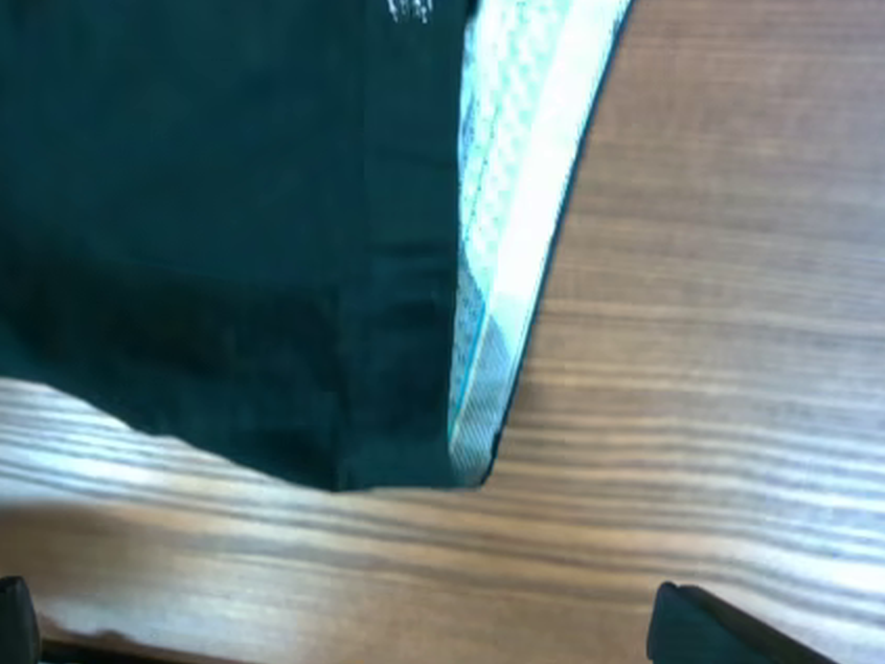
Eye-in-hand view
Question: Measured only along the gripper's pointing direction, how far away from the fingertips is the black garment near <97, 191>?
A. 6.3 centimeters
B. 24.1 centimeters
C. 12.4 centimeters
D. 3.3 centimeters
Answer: B. 24.1 centimeters

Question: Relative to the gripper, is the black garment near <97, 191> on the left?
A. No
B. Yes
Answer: B. Yes

